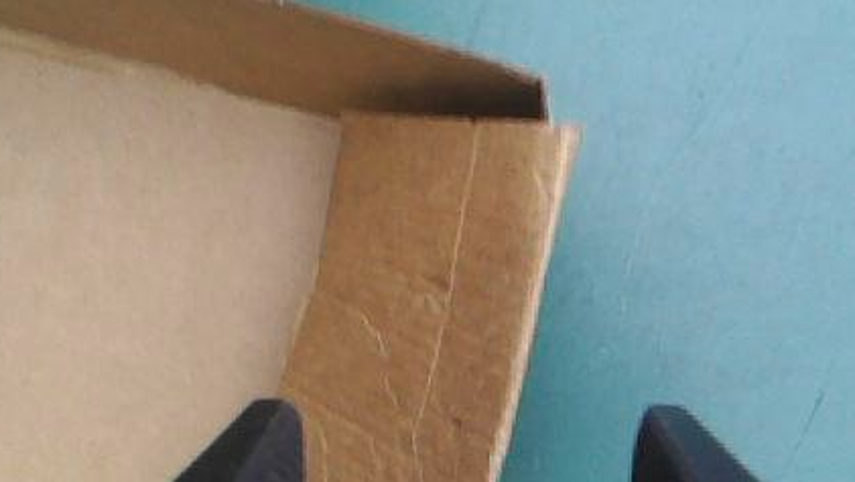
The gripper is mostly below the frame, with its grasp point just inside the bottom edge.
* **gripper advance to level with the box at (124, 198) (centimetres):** 21
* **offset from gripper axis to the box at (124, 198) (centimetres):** 11 to the left, 4 down
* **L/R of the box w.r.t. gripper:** left
